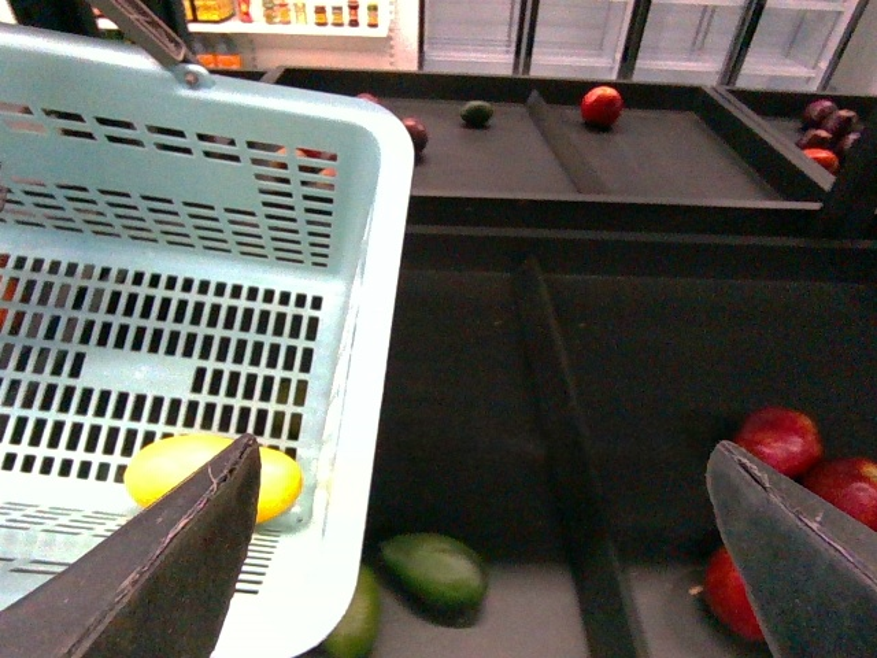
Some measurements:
**Moving forward 0.4 metres along where it's aimed, does the hand stay short of the handle at (166, 47)? Return JSON.**
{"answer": false}

**Is the handle at (166, 47) left or right of the robot hand? Return JSON.**
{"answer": "left"}

